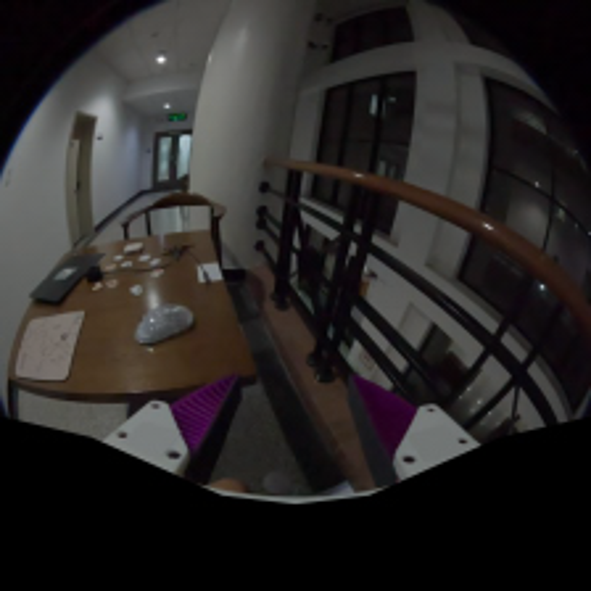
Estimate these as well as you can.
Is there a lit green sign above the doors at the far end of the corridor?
Yes, a green sign is glowing above the doors.
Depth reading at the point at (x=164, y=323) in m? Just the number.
0.37
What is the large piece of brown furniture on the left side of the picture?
It is a wooden table.
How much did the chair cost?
Can't tell from the photo.
